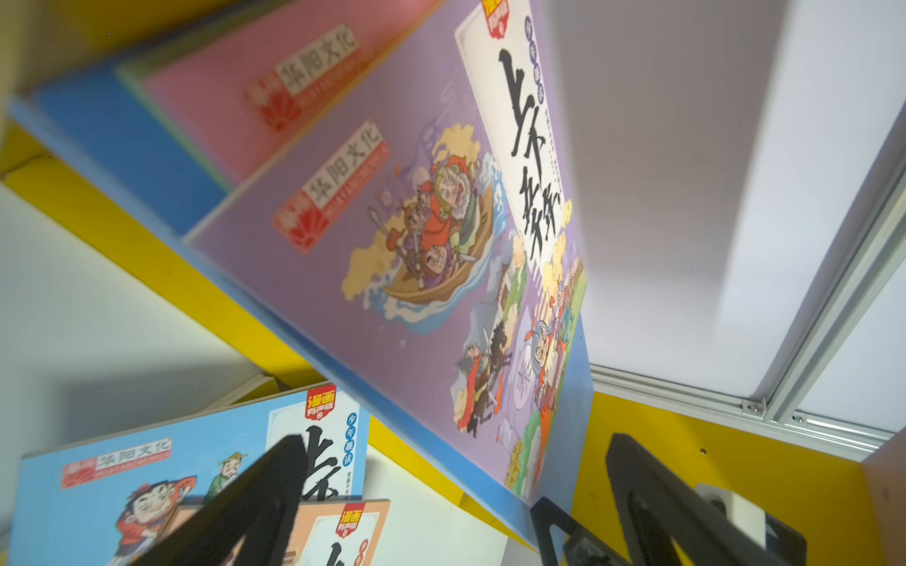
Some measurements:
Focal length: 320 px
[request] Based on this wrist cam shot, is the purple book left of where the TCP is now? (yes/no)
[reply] Yes
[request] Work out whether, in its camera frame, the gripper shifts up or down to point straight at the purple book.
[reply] Up
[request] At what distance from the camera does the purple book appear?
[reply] 100 millimetres
